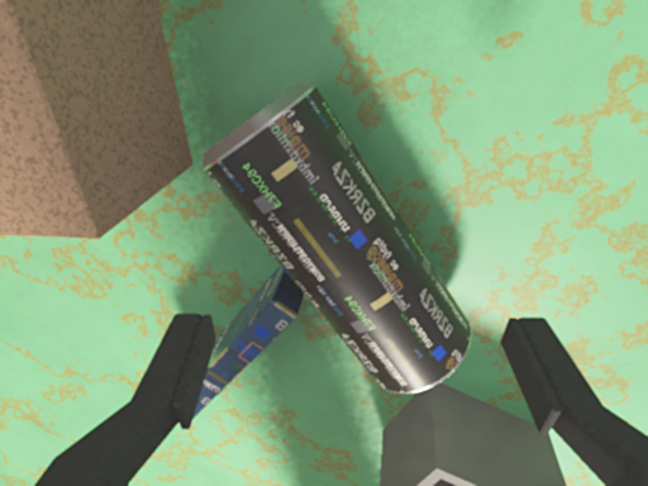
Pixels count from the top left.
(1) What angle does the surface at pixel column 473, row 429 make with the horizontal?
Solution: 90°
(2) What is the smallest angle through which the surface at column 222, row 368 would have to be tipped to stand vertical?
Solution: 89°
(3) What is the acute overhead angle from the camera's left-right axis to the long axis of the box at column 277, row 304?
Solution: 53°
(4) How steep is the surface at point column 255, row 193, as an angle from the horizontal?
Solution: 10°
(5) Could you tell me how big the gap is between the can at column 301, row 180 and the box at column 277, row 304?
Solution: 5 millimeters
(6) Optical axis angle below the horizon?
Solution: 58°
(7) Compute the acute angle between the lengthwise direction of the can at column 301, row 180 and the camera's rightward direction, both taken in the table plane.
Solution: 55°
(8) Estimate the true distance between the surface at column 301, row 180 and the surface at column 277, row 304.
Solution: 63 millimeters
